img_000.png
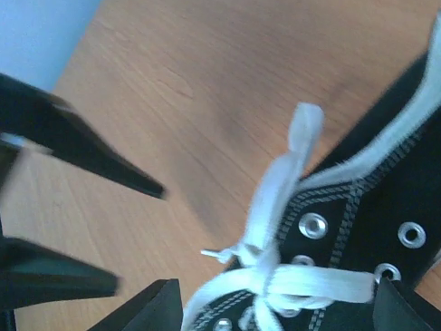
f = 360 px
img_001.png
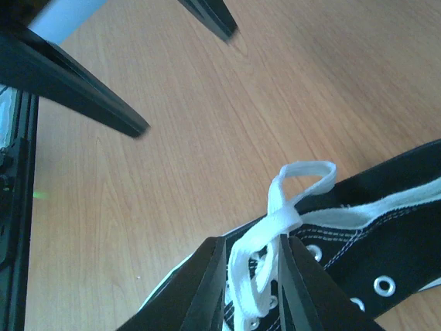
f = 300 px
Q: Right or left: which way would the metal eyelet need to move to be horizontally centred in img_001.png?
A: left
